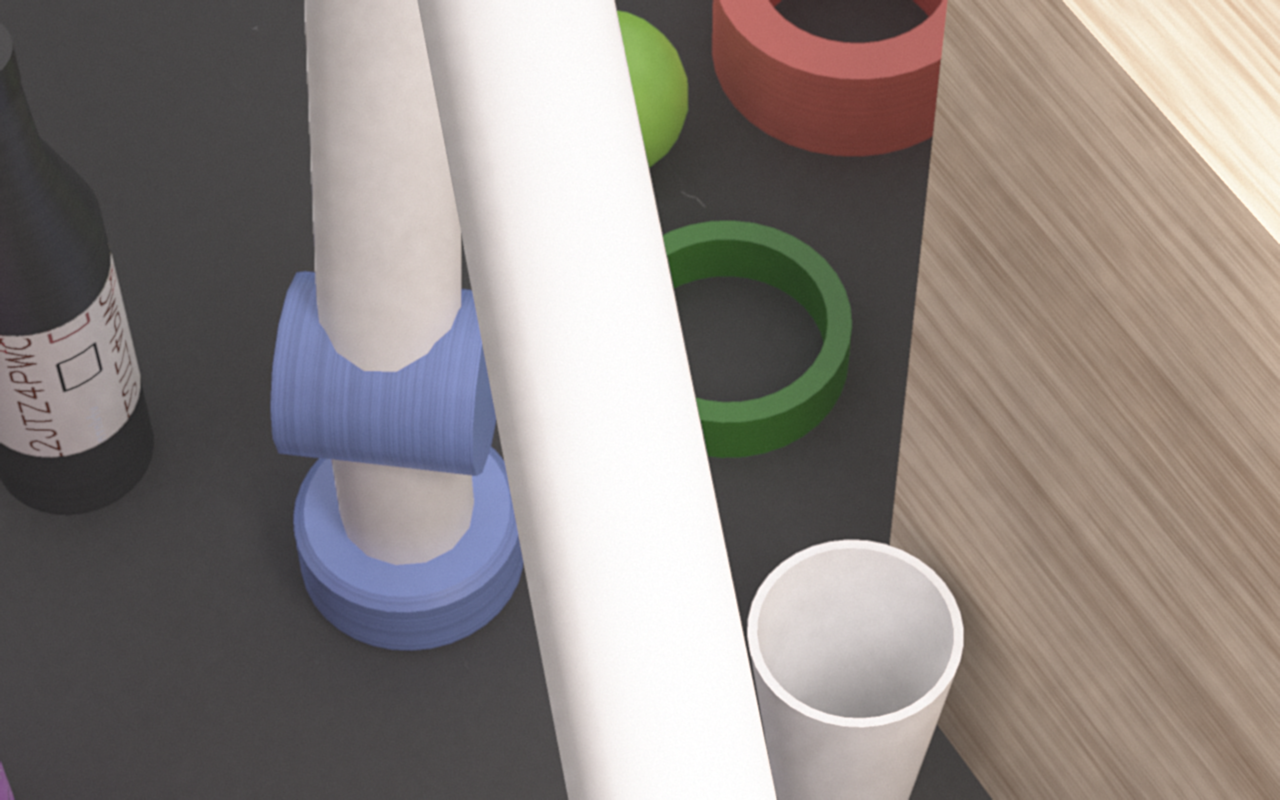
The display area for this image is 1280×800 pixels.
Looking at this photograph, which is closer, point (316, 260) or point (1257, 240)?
point (1257, 240)

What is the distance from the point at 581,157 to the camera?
77.9cm

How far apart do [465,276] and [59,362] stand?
0.196 m

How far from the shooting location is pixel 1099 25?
82.6 centimetres

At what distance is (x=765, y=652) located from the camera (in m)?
1.093

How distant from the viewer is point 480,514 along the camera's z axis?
1173 millimetres

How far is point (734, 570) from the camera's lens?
3.938 feet

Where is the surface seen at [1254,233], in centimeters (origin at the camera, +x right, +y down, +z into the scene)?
(15.0, -4.1, 79.5)

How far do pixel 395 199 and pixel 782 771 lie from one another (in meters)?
0.242

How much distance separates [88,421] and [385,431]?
0.479 feet

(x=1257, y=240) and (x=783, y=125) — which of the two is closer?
(x=1257, y=240)

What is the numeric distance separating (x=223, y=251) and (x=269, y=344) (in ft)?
0.163

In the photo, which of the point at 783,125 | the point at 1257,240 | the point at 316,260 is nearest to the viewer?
the point at 1257,240

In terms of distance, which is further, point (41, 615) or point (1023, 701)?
point (41, 615)

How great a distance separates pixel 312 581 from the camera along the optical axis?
1173mm

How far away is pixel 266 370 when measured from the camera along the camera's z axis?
49.30 inches

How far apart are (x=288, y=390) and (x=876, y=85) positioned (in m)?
0.309

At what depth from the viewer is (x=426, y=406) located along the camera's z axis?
42.29 inches

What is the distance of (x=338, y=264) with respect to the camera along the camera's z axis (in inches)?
41.39

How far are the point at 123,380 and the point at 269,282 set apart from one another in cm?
11.5

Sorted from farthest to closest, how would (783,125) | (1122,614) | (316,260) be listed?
(783,125) > (316,260) > (1122,614)

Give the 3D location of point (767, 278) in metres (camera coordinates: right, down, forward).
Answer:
(0.050, -0.047, 1.271)

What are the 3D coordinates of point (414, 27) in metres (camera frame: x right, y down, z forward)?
(-0.068, -0.113, 0.991)
